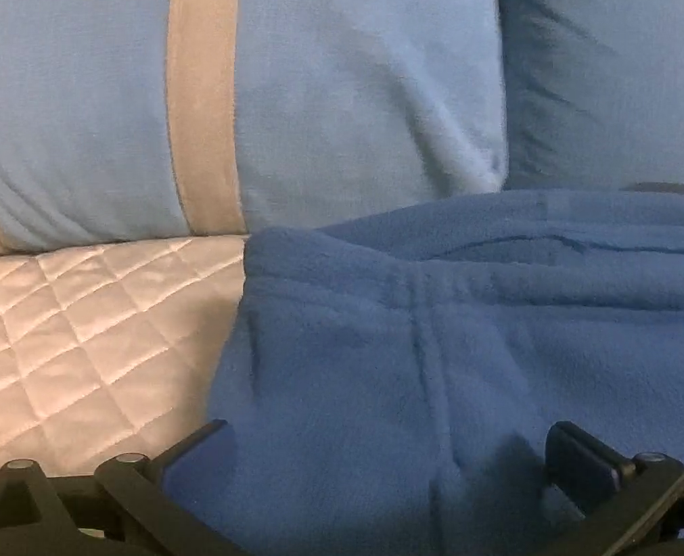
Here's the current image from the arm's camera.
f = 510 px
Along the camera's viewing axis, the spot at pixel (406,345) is 7.4 inches out.
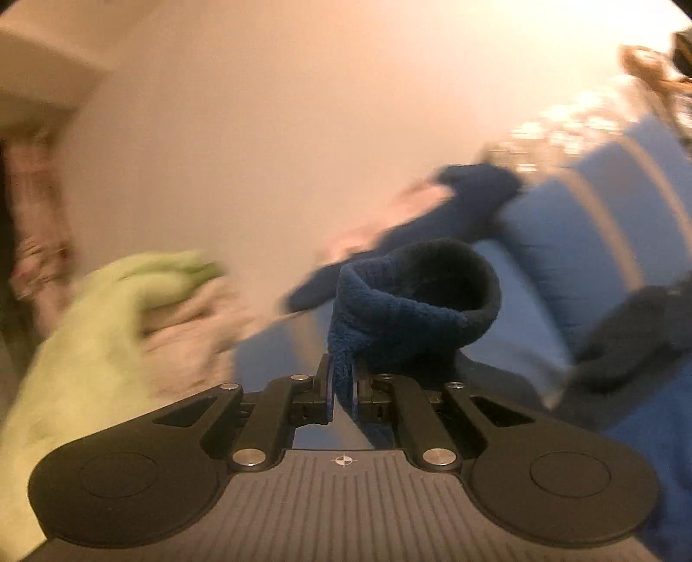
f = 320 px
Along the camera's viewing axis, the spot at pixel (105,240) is 41.6 inches out.
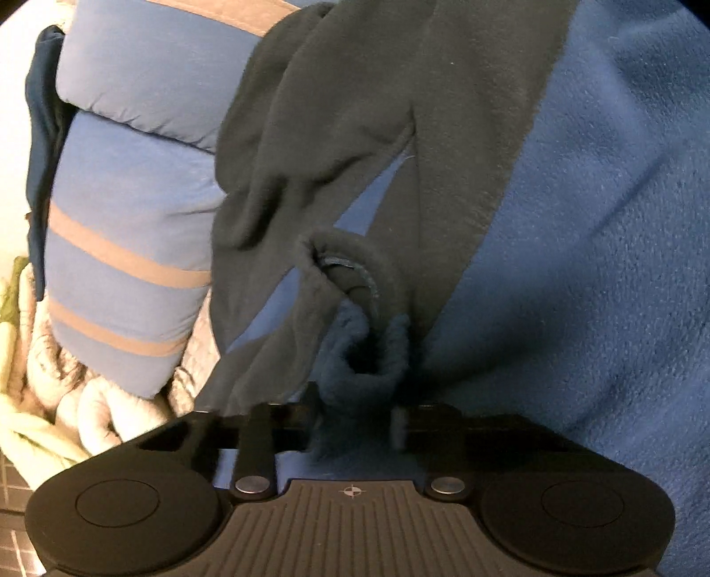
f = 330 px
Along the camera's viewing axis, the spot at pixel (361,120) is 7.1 inches out.
